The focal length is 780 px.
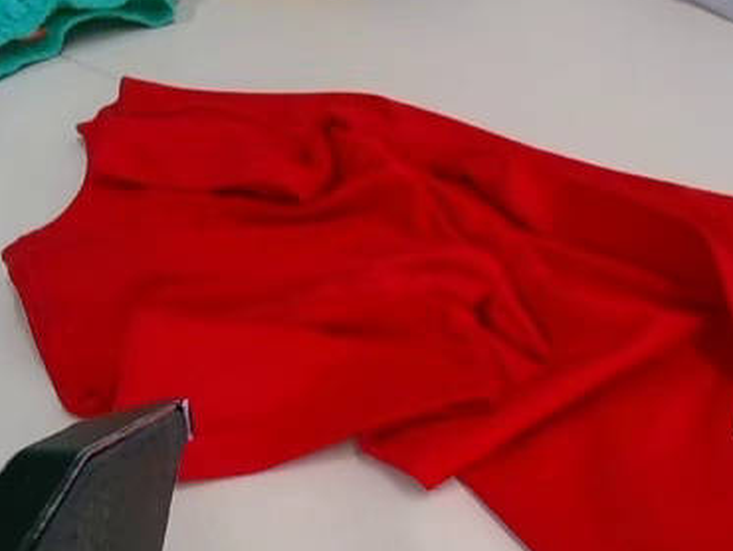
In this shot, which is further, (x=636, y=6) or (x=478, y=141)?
(x=636, y=6)

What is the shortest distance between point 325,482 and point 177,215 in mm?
165

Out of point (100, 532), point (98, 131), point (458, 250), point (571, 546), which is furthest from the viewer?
point (98, 131)

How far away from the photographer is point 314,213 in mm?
351

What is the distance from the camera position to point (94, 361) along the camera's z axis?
0.926ft

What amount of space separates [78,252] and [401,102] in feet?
0.614

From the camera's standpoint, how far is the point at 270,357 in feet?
0.898

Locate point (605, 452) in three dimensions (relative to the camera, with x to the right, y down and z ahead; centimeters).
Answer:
(7.5, 5.6, 23.8)

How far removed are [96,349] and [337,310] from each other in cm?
8.8

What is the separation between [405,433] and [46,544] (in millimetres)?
191

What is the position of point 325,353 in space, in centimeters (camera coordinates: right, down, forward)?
(-1.4, 2.8, 27.7)

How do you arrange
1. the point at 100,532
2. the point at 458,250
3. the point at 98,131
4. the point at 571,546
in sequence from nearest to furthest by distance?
1. the point at 100,532
2. the point at 571,546
3. the point at 458,250
4. the point at 98,131

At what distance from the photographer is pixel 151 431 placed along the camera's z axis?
9.0 cm

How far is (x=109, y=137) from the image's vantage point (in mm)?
406

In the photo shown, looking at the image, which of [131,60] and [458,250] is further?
[131,60]

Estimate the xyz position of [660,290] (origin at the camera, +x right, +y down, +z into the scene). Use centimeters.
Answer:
(11.4, 0.5, 29.5)

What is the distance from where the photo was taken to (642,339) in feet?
0.863

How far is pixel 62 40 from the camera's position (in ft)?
1.774

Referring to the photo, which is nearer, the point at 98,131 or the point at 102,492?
the point at 102,492

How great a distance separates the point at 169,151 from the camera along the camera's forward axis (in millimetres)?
395

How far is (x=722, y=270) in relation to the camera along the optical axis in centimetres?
25.9

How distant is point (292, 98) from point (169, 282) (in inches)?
6.69

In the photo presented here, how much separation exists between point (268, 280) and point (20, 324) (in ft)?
0.336
